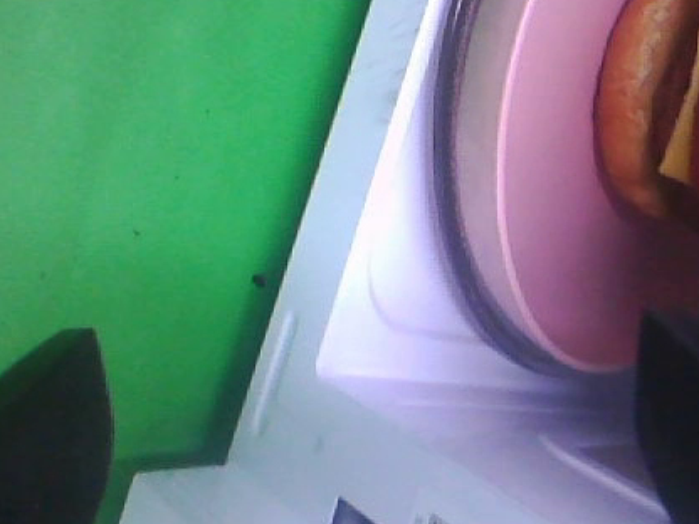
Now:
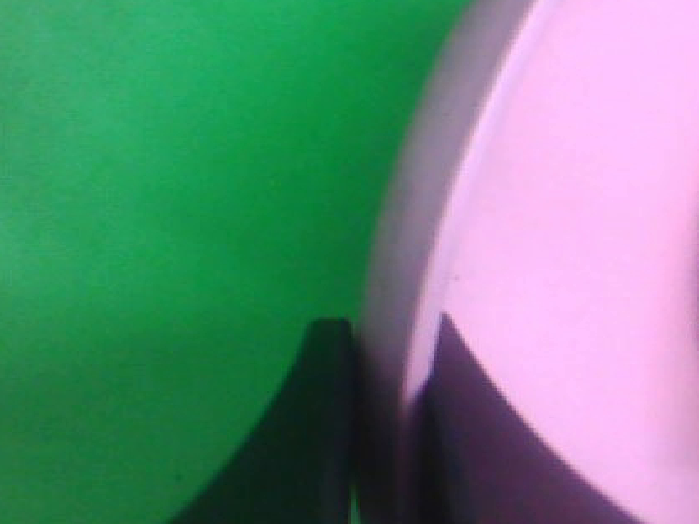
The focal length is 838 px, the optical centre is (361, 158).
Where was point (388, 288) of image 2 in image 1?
moved
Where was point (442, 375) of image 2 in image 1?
on the gripper
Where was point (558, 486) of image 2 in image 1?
on the gripper
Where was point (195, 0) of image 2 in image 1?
out of view
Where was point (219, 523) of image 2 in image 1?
on the gripper
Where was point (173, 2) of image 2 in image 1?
out of view
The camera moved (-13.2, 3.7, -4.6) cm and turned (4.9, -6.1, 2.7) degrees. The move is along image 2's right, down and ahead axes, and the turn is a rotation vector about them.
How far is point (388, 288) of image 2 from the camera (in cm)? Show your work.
In image 1: it moved, so can't triangulate
Depth by eye ≈ 10.2 cm
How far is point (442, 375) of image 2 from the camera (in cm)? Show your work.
In image 1: it moves with the camera, so can't triangulate
Depth by eye ≈ 9.8 cm
